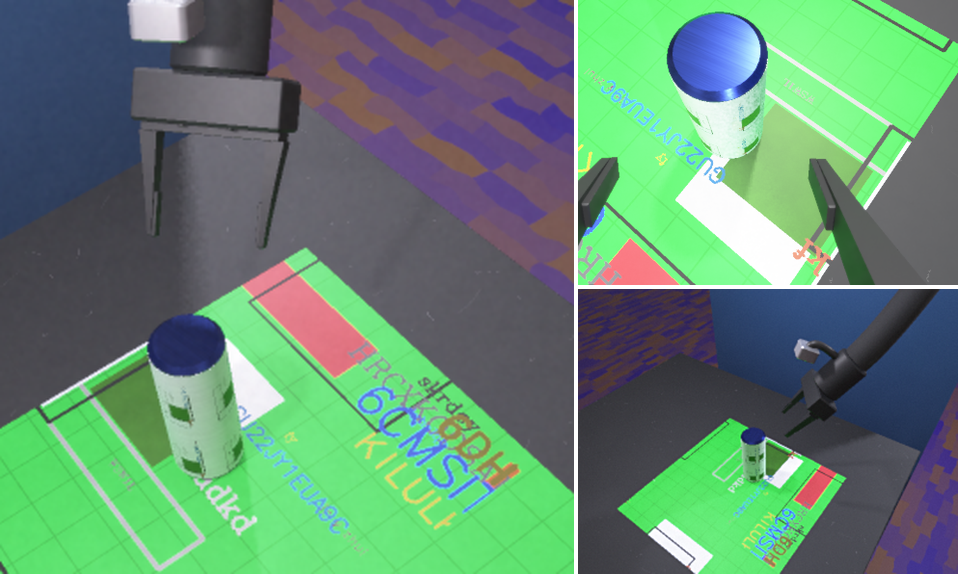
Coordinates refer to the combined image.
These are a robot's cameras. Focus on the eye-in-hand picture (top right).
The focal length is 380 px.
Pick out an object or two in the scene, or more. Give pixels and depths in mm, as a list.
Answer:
- can (721, 80): 186 mm

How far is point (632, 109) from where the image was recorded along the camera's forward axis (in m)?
0.32

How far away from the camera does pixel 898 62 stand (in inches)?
13.42

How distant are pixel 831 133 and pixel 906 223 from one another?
0.279ft

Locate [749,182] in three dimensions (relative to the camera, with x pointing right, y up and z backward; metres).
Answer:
(-0.016, -0.031, -0.308)

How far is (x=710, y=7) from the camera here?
35.0 cm

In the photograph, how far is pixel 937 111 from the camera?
330 mm

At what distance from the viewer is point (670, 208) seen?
0.30m

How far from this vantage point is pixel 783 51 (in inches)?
13.38

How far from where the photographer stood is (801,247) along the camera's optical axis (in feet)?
0.98

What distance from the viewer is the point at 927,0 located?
35.9 cm

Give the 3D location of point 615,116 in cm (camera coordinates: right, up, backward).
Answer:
(-13.2, 2.2, -31.8)
